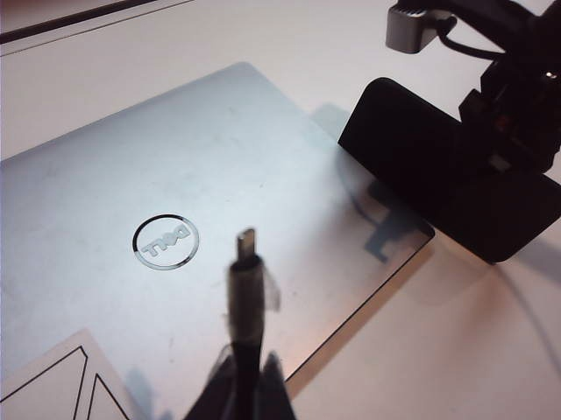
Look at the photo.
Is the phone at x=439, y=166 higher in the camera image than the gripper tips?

yes

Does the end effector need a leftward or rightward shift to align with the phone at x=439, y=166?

right

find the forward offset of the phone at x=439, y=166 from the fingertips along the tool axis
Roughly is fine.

about 8 inches

